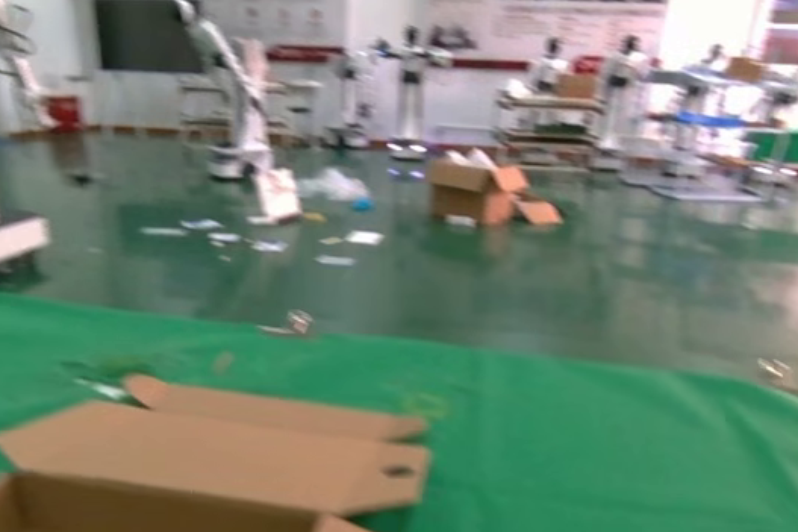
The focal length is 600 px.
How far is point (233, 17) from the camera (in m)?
5.630
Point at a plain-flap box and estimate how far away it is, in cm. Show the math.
Pixel: (444, 173)
Edge pixels: (427, 172), (527, 183)
Apparent span = sqrt((527 - 427)^2 + (183 - 172)^2) = 101 px
True span ≈ 72.4 cm
Distance from the camera = focal length * true span / apparent span = 600 * 72.4 / 101 = 430.1 cm
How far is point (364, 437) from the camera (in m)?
0.545
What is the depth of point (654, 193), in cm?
501.0
